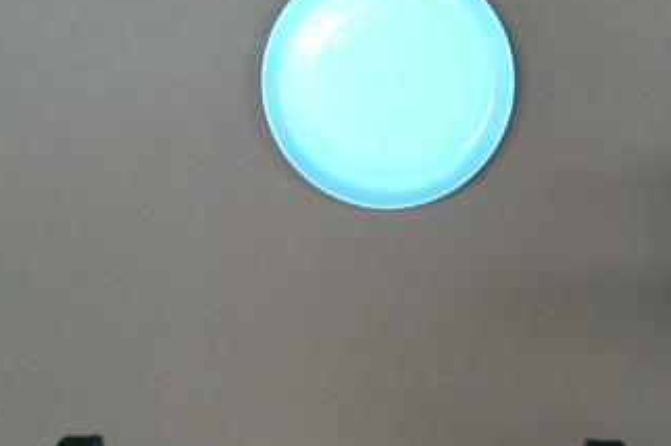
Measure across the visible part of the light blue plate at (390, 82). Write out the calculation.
Actual size ≈ 18.5 cm
Edges: (263, 81), (513, 81)
Size in the image = 513 − 263 = 250 px
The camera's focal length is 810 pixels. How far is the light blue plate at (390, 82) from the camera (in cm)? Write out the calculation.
Distance = focal length × actual size ÷ size in the image = 810 × 18.5 ÷ 250 = 59.9 cm
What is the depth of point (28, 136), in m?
0.628
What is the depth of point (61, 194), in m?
0.633
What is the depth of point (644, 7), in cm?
59.7
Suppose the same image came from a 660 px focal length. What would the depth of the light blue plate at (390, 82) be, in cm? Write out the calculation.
Distance = focal length × actual size ÷ size in the image = 660 × 18.5 ÷ 250 = 48.8 cm
